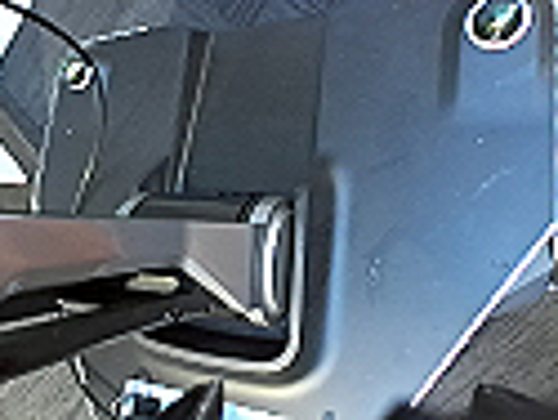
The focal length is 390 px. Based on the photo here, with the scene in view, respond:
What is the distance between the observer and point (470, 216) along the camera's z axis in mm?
386

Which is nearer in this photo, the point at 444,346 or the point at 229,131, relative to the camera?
the point at 444,346

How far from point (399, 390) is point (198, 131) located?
400 mm

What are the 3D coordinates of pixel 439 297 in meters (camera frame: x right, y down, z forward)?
(0.158, 0.086, 0.382)

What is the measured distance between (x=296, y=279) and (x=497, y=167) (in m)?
0.23

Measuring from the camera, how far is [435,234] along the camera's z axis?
0.39 m

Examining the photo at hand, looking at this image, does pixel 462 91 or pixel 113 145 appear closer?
pixel 462 91

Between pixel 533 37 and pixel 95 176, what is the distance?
0.57 m

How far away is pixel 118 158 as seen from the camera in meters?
0.56

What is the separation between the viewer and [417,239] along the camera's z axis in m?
0.40

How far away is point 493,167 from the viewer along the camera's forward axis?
1.265 ft

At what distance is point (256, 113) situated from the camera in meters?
0.51

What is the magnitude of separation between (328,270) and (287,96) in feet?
0.75

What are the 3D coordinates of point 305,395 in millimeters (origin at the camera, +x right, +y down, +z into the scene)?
(28, 194, 406)

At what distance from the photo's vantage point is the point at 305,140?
1.563 feet

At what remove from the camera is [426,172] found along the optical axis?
1.329 feet

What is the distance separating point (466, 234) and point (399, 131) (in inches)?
5.02

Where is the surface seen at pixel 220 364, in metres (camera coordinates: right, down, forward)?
(-0.064, 0.171, 0.431)

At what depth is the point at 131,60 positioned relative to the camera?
58.2 centimetres

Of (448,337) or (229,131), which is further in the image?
(229,131)

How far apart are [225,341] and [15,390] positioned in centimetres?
93.7
